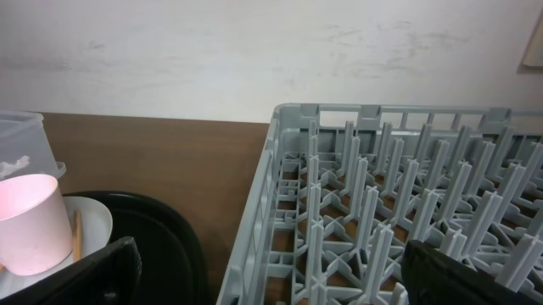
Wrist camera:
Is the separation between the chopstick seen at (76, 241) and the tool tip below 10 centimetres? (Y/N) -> N
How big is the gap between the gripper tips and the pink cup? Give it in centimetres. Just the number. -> 26.9
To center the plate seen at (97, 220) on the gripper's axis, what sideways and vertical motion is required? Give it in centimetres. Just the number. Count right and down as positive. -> (-21.9, 15.2)
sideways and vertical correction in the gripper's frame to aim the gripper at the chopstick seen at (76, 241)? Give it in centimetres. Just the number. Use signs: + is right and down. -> (-21.7, 14.7)
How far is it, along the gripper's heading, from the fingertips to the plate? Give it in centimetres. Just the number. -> 20.4
